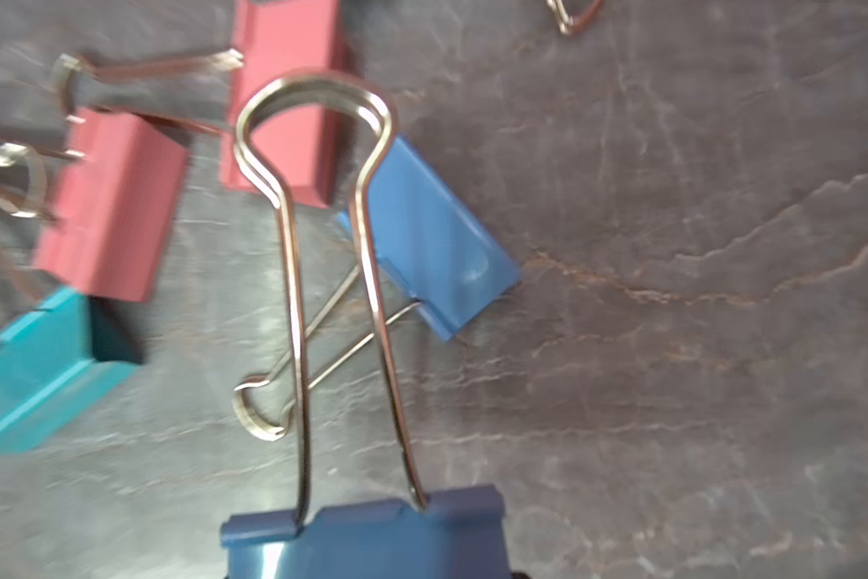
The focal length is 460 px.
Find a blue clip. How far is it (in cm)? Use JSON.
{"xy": [65, 354], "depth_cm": 14.1}
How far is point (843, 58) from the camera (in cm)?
13.9
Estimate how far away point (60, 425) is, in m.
0.157
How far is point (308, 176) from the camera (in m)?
0.132
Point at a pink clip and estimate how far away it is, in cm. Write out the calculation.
Pixel: (119, 187)
Edges: (55, 188), (171, 221)
Size in pixels = sqrt((171 - 55)^2 + (221 - 188)^2) = 121 px
Actual size ≈ 3.8 cm
Depth = focal length * actual size / size in pixels = 460 * 3.8 / 121 = 14.4 cm
